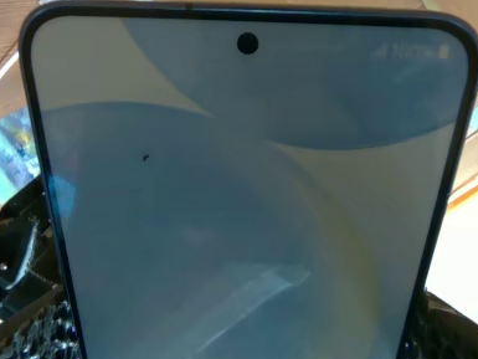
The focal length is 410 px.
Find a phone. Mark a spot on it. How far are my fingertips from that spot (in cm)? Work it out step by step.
Where the fingertips would meet: at (245, 306), depth ≈ 9.5 cm
Phone: at (248, 188), depth ≈ 7.4 cm
Ahead = object depth - fingertip depth = 7.4 - 9.5 = -2.1 cm
Right of the fingertips ≈ 0.1 cm
Down from the fingertips ≈ -2.9 cm
Total distance = √(ahead² + right² + down²) = √((-2.1)² + 0.1² + (-2.9)²) = 3.6 cm
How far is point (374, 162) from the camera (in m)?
0.072
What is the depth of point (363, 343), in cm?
8.7
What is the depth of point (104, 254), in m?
0.080
